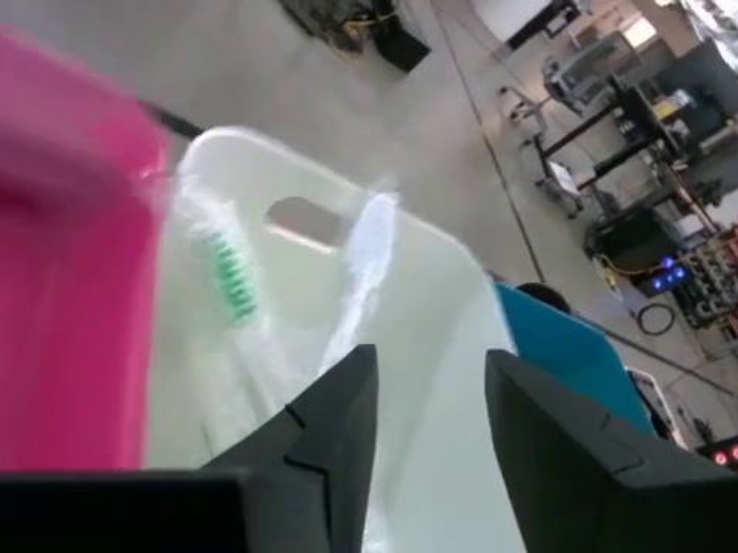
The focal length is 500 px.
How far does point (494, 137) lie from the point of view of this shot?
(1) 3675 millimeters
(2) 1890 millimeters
(1) 3675 millimeters
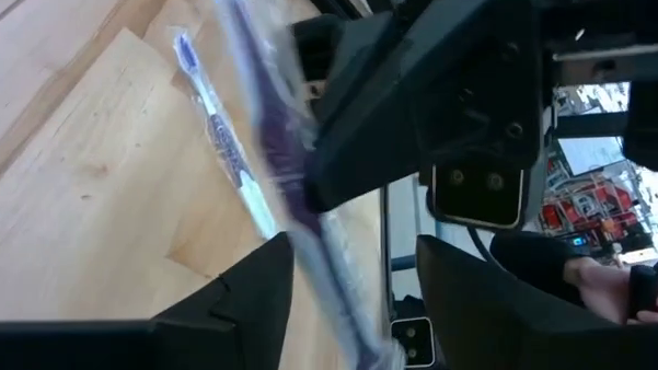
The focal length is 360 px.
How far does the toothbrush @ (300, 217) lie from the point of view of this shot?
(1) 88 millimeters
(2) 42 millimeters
(1) 88 millimeters
